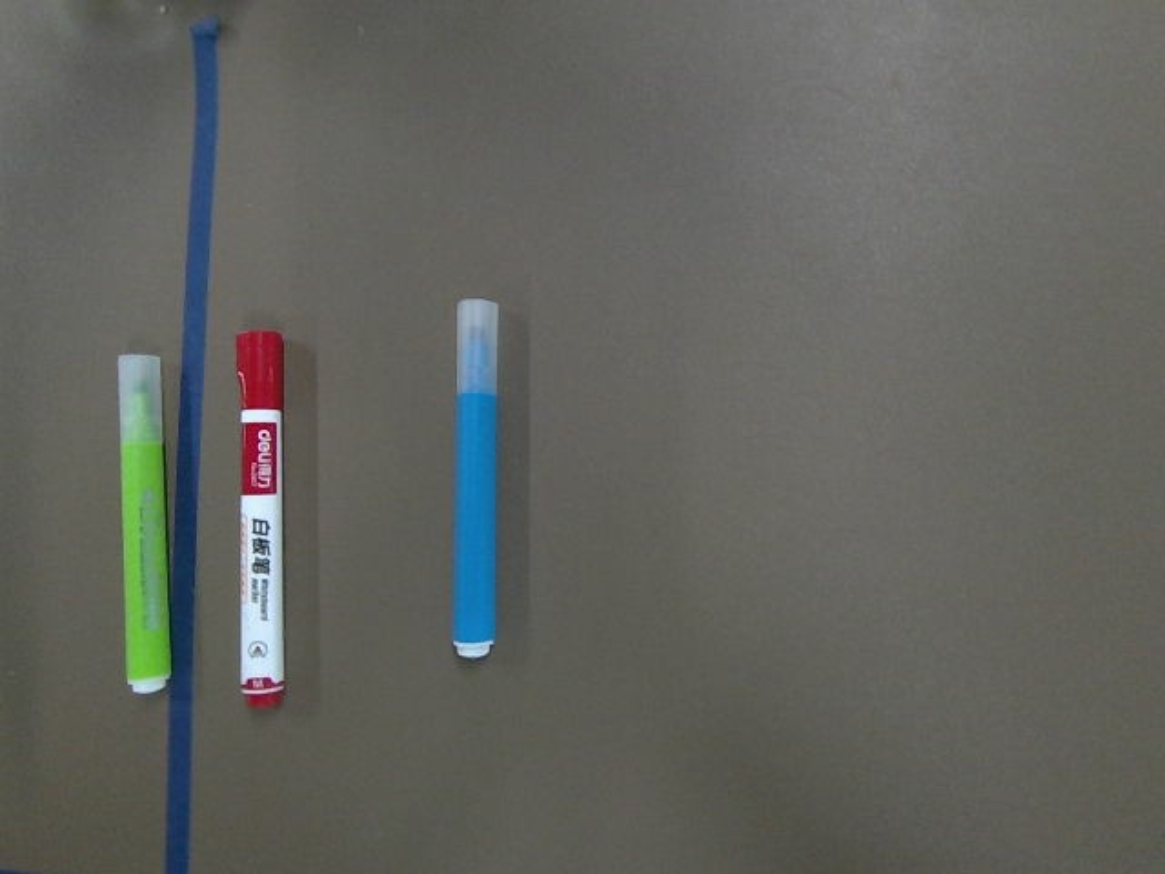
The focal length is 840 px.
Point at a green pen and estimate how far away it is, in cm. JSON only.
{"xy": [139, 372], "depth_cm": 33.3}
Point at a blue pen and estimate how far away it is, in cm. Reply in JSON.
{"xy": [476, 527], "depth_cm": 31.1}
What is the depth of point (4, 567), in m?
0.35
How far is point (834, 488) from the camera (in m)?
0.30
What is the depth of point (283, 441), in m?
0.34
